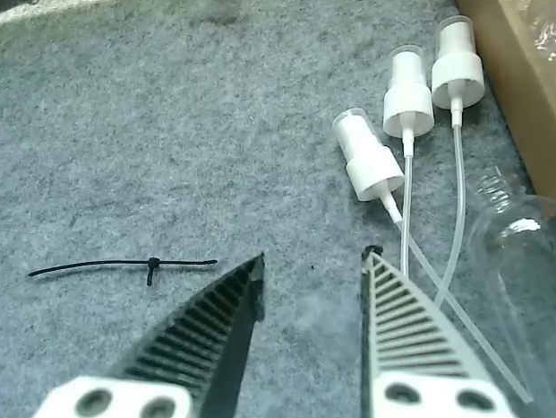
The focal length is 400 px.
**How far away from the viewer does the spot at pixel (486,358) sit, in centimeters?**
16.4

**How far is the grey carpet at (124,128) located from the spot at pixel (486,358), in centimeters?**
22.3

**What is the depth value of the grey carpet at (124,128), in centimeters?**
24.5

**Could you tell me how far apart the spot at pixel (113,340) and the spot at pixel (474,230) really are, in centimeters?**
18.1

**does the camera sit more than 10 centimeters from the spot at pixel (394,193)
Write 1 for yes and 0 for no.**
1

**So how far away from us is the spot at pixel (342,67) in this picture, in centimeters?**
22.2

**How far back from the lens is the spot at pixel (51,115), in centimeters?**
26.3

